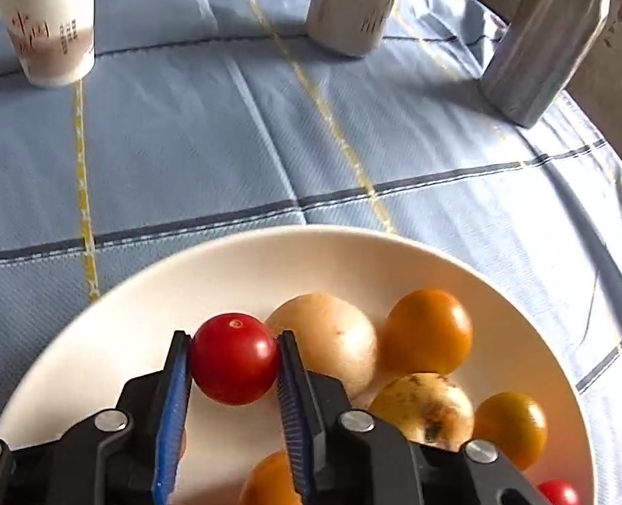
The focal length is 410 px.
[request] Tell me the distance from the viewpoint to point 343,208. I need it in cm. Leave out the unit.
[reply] 22.5
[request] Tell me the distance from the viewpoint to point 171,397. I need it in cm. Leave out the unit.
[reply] 8.7
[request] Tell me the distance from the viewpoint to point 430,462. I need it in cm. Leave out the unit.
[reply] 7.8
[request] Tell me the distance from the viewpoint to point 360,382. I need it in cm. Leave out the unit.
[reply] 14.3
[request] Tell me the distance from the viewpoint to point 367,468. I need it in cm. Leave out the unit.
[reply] 6.9
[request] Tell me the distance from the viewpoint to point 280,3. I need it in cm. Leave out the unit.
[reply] 32.9
